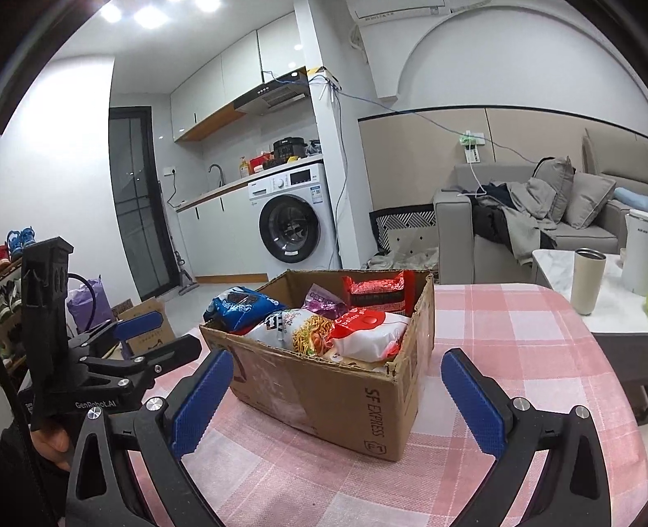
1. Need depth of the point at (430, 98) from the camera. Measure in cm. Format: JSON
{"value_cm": 156.7}
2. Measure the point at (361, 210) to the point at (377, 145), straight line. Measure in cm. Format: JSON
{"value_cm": 61.2}
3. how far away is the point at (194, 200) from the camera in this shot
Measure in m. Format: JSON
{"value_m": 2.313}
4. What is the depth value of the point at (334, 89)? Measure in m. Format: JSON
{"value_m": 1.424}
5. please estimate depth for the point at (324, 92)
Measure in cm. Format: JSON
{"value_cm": 137.7}
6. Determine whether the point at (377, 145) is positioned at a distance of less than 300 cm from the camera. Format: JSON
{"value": true}
